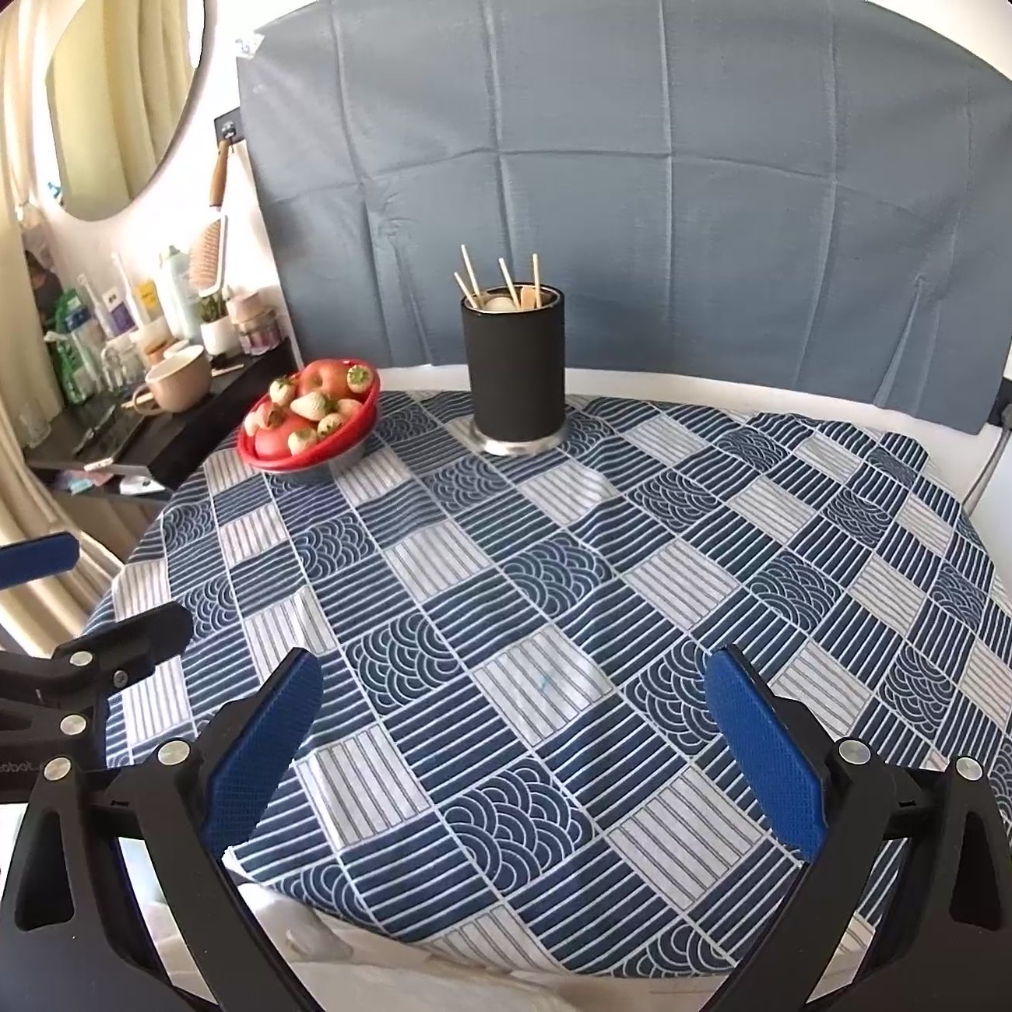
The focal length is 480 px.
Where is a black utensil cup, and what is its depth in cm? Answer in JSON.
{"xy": [515, 353], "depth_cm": 45.1}
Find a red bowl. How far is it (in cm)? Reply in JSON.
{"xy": [355, 430], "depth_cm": 47.2}
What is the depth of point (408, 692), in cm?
32.4
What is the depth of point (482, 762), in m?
0.283
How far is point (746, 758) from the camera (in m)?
0.085
